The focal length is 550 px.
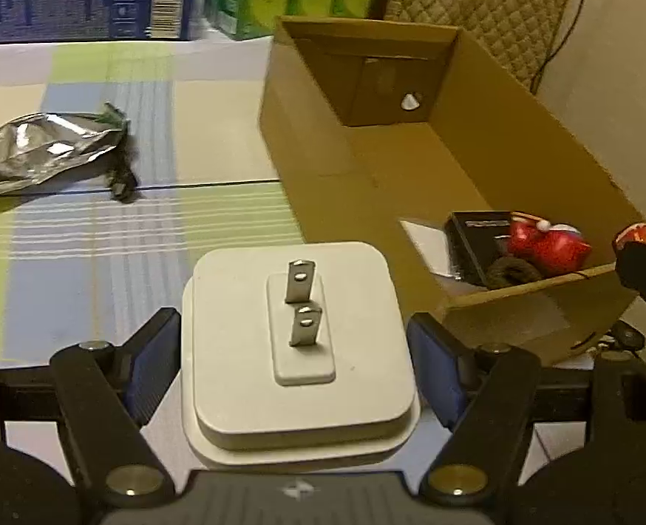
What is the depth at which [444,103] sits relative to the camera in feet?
1.957

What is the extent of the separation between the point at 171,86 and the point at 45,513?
0.588 metres

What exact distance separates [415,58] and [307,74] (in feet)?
0.630

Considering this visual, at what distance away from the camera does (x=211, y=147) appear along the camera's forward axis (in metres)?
0.527

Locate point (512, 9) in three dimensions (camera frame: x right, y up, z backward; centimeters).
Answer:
(35.9, 45.7, -90.7)

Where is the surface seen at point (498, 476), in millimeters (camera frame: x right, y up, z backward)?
(23, -28, -65)

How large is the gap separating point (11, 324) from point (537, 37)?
39.85 inches

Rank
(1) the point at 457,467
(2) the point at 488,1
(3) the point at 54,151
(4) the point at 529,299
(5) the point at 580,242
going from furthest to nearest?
1. (2) the point at 488,1
2. (3) the point at 54,151
3. (5) the point at 580,242
4. (4) the point at 529,299
5. (1) the point at 457,467

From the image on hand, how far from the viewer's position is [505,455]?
0.070m

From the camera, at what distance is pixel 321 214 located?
0.420m

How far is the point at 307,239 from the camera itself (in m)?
0.466

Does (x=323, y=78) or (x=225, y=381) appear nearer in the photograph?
(x=225, y=381)

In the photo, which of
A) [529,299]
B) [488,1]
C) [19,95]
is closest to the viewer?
[529,299]

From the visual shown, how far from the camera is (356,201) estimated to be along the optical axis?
0.359m

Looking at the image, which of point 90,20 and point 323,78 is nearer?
point 323,78

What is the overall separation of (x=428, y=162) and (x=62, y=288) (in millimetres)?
391

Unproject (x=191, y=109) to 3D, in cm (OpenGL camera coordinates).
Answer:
(-13.9, 16.0, -55.9)

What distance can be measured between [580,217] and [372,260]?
35.8 cm

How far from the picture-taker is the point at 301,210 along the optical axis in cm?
46.6

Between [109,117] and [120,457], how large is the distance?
46.3 cm

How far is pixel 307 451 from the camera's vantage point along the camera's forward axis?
4.84 inches

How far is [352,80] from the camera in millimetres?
549

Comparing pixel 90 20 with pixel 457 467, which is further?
pixel 90 20
